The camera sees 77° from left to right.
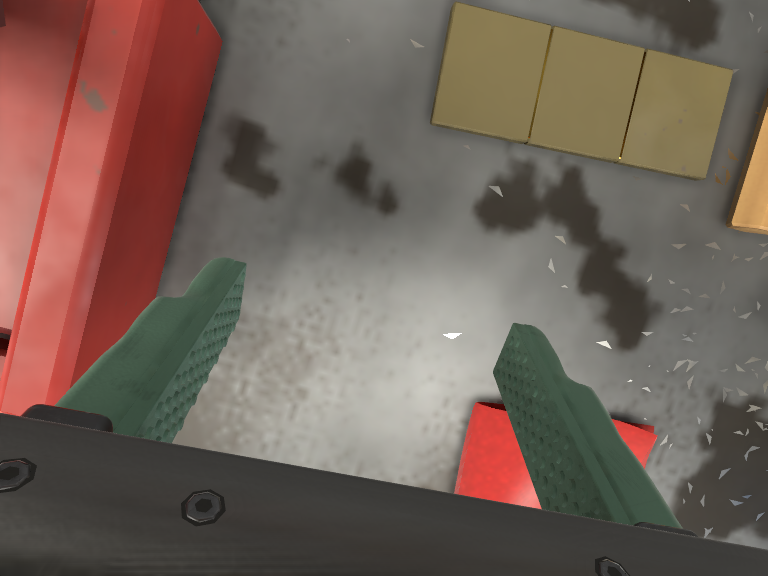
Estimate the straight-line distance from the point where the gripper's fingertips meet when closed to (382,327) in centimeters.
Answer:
12.4

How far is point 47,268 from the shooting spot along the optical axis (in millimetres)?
172

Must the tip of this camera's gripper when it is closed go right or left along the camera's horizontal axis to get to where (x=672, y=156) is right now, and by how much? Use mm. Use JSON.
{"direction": "right", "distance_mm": 163}

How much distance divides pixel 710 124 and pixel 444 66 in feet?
0.504

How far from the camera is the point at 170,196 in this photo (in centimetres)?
23.2

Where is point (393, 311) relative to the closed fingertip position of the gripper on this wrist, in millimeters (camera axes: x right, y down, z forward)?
(8, 3, 123)

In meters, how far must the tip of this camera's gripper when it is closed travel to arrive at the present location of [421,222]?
0.128

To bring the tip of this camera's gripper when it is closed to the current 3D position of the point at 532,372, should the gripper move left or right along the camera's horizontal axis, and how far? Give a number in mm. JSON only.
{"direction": "right", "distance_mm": 42}

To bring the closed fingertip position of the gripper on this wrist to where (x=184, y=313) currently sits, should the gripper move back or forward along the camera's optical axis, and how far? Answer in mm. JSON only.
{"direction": "back", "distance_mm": 43}

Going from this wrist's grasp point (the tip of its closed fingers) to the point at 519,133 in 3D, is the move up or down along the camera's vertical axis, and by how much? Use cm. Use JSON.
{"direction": "up", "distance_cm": 9.3}

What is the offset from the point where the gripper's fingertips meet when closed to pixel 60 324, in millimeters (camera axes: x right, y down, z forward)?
(-115, 3, 23)

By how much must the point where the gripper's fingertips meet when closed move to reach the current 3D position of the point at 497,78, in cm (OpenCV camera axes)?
(6.2, -12.0, 10.1)

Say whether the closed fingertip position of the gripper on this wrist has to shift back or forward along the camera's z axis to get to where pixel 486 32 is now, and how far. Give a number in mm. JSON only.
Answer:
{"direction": "forward", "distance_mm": 97}

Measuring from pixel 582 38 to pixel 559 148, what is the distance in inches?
2.24

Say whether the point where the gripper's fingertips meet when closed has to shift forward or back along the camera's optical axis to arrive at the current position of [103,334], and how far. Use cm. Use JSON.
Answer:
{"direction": "forward", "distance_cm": 4.9}

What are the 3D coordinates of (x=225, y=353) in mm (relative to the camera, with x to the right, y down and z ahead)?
(-88, 36, 269)

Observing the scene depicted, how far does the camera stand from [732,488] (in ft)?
1.039

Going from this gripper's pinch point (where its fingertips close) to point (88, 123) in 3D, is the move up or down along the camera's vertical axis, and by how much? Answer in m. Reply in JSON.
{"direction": "up", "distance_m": 0.067}

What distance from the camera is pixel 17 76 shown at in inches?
7.26

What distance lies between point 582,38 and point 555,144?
5.5 centimetres
